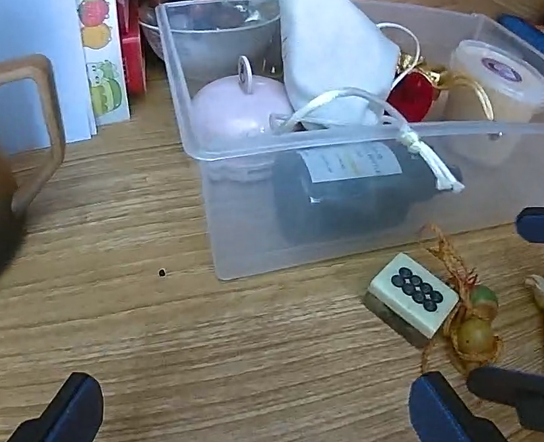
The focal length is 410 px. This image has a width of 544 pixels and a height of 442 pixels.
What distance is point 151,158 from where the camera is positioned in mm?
228

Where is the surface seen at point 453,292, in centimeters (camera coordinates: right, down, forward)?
(7.7, 2.8, 15.8)

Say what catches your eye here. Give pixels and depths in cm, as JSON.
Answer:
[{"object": "white drawstring pouch", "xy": [330, 44], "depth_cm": 17.3}, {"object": "dark bottle", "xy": [357, 188], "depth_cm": 15.0}, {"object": "mahjong tile", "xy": [412, 301], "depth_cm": 15.4}, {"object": "cream tub", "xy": [494, 90], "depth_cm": 19.9}]

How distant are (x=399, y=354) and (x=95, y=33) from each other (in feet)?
0.762

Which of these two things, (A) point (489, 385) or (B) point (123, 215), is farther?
(B) point (123, 215)

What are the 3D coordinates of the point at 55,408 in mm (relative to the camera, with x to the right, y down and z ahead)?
(-53, 44, 80)

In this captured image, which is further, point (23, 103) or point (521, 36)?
point (521, 36)

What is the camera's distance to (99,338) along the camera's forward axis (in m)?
0.148

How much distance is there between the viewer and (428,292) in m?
0.157

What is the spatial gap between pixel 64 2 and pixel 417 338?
0.808 ft

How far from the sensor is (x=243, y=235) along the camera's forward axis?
15.3 centimetres

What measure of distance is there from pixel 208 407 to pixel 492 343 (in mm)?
118

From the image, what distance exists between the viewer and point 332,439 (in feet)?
0.423

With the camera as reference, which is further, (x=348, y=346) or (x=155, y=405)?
(x=348, y=346)

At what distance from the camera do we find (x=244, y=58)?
7.47 inches

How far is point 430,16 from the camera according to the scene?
0.862ft

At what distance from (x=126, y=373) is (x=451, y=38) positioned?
321 mm

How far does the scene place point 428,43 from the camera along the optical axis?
0.281 metres
